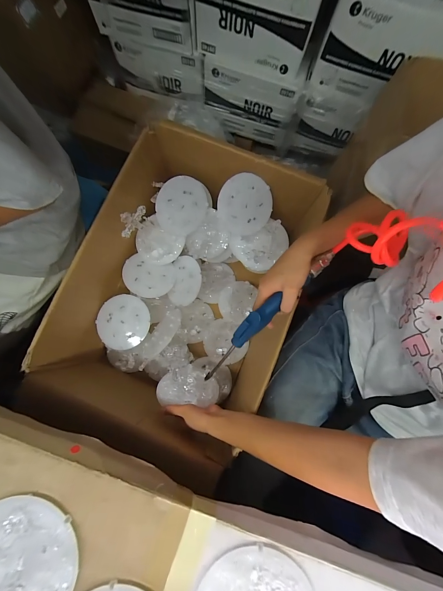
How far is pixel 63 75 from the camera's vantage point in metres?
1.11

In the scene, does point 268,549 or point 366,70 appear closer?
point 268,549

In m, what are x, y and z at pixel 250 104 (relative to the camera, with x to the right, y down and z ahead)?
(0.120, -0.791, 1.006)

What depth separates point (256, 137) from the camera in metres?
1.13

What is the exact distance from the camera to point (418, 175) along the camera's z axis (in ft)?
0.98

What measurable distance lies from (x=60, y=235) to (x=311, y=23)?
0.98m

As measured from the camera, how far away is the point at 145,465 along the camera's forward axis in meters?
0.31

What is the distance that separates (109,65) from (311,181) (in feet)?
4.23

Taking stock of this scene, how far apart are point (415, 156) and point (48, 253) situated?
0.64 m

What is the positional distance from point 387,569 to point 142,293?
599 millimetres

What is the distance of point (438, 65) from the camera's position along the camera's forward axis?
609mm

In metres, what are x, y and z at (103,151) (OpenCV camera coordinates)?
(-0.542, -0.661, 1.114)

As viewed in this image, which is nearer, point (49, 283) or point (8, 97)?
point (8, 97)

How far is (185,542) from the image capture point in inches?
10.46

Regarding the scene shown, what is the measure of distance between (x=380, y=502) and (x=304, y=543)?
12.3 cm

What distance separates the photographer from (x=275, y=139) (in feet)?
3.65

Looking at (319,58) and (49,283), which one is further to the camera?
(319,58)

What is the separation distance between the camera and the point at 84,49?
1044 millimetres

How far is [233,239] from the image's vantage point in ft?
2.05

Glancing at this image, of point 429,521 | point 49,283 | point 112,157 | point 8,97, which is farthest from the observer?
point 112,157

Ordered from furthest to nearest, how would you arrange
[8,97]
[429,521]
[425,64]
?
[425,64] > [8,97] > [429,521]

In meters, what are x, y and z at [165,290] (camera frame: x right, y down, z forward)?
(-0.145, -0.013, 0.627)

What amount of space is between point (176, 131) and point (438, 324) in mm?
559
